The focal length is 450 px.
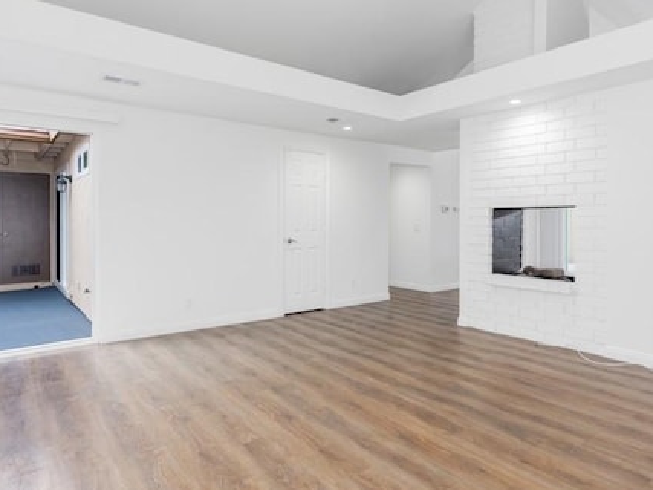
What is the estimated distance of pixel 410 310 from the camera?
6390 millimetres

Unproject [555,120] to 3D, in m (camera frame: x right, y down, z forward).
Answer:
(2.39, -1.30, 4.41)

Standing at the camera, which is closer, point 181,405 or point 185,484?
point 185,484

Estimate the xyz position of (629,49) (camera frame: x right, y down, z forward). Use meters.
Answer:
(2.43, -1.56, 3.32)

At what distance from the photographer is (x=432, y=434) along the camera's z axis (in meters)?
2.70

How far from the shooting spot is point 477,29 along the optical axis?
5403 mm

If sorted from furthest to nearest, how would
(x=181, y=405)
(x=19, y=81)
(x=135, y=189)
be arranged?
(x=135, y=189), (x=19, y=81), (x=181, y=405)

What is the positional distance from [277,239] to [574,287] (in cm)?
364

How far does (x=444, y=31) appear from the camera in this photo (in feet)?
19.5

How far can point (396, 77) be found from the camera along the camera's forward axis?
7087 mm

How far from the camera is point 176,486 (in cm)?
228

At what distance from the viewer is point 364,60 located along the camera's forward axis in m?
6.40

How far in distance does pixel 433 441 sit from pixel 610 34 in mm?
3437

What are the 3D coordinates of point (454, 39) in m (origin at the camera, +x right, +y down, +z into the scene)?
(1.85, -2.96, 6.15)

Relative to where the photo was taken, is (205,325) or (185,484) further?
(205,325)

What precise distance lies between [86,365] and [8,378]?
1.79ft

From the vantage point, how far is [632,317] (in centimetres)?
390

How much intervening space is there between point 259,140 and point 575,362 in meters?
4.42

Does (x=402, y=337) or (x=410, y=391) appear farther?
(x=402, y=337)

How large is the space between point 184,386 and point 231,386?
369 millimetres

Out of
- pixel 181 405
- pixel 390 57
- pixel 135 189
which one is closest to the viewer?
pixel 181 405

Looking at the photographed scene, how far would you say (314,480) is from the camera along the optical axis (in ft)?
7.48

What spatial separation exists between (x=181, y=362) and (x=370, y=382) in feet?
5.89
